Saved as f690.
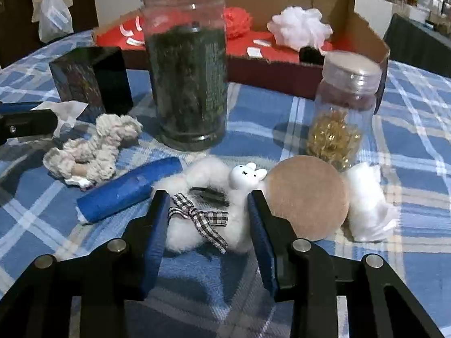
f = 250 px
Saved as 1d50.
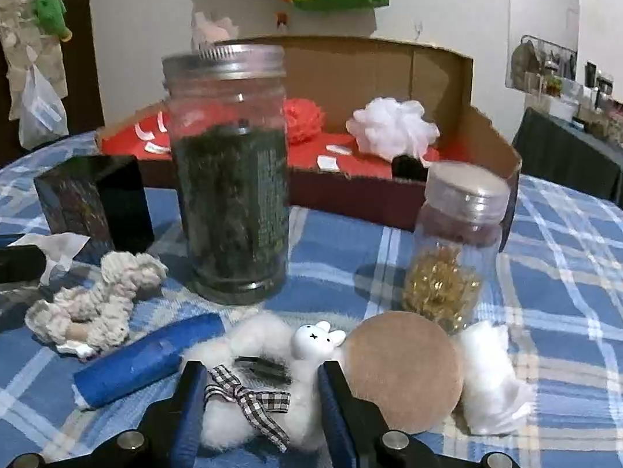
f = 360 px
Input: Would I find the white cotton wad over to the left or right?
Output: Right
